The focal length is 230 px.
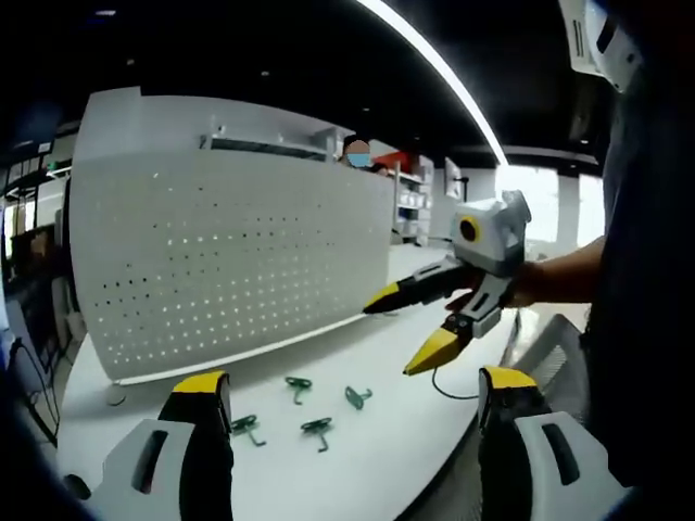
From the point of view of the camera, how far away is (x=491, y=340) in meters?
0.467

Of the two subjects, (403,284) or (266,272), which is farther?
(266,272)

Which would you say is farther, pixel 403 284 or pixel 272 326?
pixel 272 326

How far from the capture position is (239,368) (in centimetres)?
35.2

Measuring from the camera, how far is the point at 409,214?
442.4 cm

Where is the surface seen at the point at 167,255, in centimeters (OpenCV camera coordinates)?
(-27.6, -1.6, 26.6)

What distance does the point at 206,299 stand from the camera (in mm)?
324

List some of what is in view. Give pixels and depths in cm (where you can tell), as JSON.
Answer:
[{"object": "cable", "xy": [451, 395]}, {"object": "white perforated mounting plate", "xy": [228, 261], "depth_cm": 34.2}, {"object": "white table", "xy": [413, 434], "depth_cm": 23.7}, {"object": "person", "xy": [355, 152]}]

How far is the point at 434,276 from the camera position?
0.245m

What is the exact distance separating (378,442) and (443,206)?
17.557ft

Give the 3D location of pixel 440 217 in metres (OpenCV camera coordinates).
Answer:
(2.038, -1.115, 4.949)

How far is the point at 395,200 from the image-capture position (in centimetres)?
373.6

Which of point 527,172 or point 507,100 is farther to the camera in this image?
point 527,172

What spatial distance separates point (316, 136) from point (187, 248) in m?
3.144

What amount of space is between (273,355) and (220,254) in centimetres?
21.5

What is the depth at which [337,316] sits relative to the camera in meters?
0.544

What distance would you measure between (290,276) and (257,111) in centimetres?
299.2

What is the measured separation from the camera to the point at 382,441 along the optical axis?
0.753 ft
